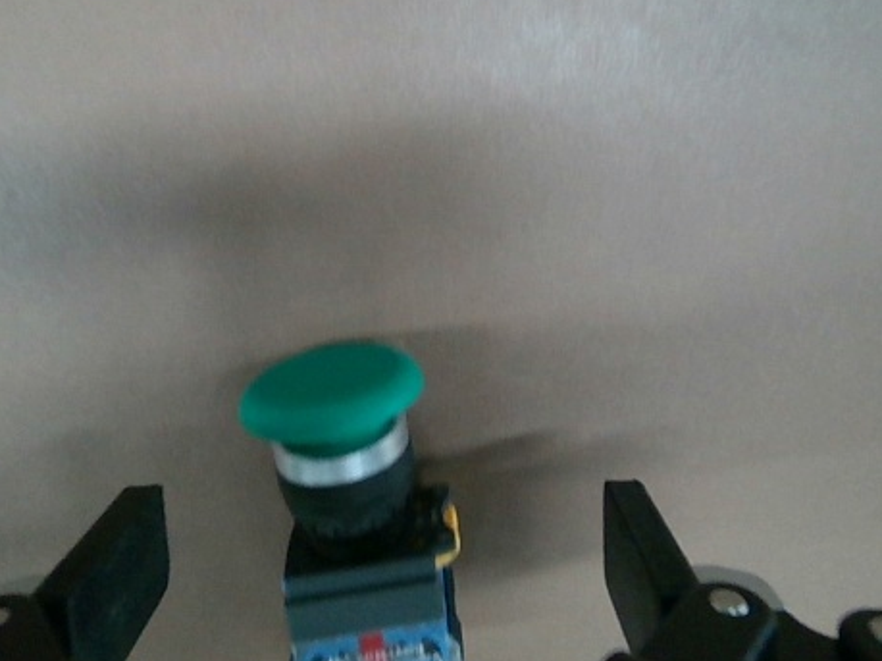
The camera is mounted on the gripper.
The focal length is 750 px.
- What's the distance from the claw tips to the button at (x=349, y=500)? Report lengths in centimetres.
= 1.0
